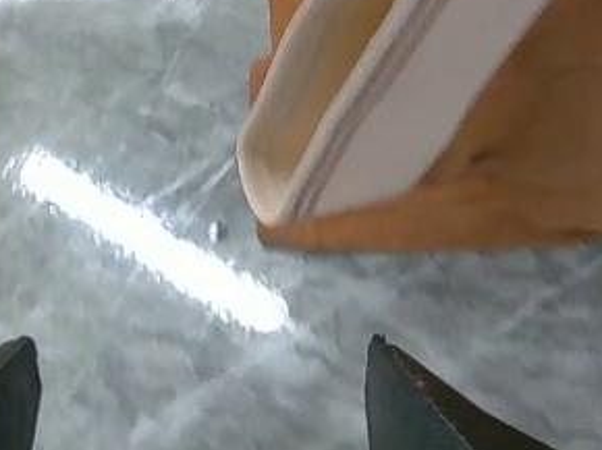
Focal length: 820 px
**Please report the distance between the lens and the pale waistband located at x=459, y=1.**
12.7 cm or so.

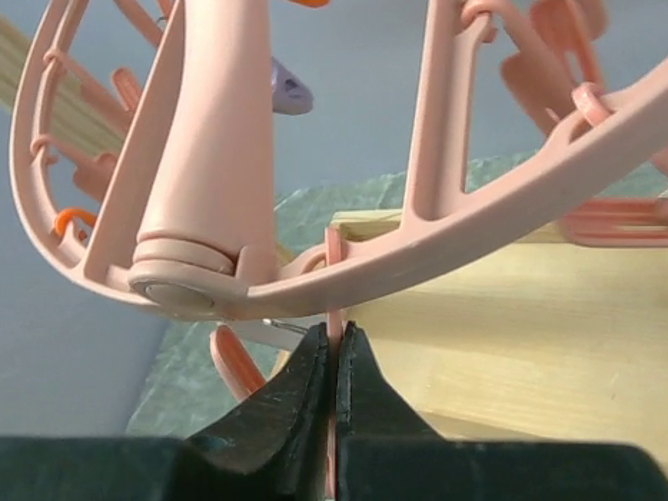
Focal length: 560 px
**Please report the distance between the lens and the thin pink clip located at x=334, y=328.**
13.3 cm or so.

